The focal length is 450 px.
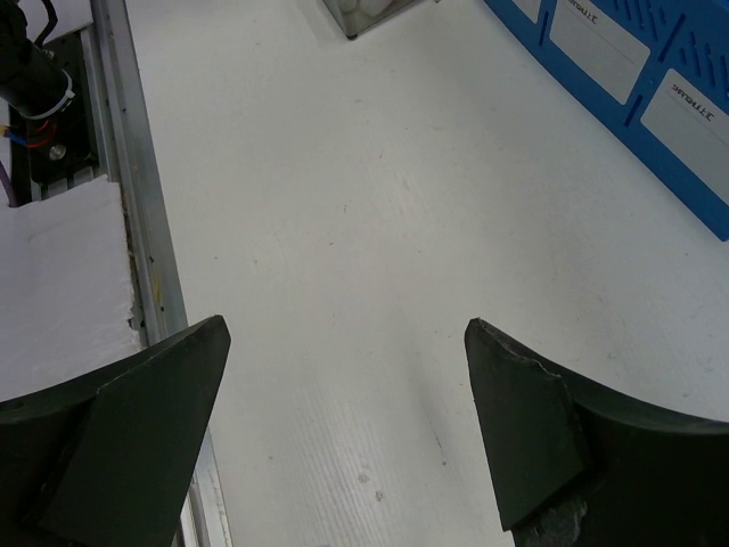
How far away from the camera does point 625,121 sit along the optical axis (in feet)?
1.08

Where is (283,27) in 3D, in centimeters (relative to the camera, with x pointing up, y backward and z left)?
(26.6, -46.6, 8.6)

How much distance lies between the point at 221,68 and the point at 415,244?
0.29m

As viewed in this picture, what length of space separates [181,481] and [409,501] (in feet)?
0.69

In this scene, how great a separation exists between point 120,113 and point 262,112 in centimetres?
16.9

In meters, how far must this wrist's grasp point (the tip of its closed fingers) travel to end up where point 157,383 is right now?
0.06

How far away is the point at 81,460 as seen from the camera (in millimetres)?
75

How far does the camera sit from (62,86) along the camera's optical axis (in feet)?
1.52

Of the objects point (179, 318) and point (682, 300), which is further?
point (179, 318)

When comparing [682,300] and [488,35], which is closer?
[682,300]

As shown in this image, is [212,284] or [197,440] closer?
[197,440]

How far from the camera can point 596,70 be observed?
0.33m

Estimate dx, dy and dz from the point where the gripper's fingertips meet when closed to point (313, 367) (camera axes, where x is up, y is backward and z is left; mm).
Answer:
(-48, -184, 32)

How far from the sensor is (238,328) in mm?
356

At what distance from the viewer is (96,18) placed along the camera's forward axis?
21.20 inches

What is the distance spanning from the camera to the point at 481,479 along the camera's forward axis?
28.6 centimetres

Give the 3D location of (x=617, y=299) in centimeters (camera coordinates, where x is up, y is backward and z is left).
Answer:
(-1.3, -30.7, -17.5)

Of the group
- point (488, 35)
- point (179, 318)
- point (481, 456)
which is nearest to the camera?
point (481, 456)

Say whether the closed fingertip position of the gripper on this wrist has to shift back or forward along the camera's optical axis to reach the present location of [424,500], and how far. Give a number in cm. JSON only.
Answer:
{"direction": "forward", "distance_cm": 13.8}

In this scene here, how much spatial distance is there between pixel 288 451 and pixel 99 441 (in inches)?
9.97

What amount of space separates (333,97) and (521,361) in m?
0.38

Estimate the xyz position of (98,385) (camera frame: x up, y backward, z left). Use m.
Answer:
(-0.021, -0.088, 0.053)

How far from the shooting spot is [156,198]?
0.42 meters

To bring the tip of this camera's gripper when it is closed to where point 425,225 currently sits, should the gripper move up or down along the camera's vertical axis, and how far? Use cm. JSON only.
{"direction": "up", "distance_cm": 6.0}

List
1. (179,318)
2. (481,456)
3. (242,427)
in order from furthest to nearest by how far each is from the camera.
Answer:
1. (179,318)
2. (242,427)
3. (481,456)

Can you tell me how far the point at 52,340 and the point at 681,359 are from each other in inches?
19.22

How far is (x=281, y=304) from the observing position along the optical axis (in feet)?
1.17
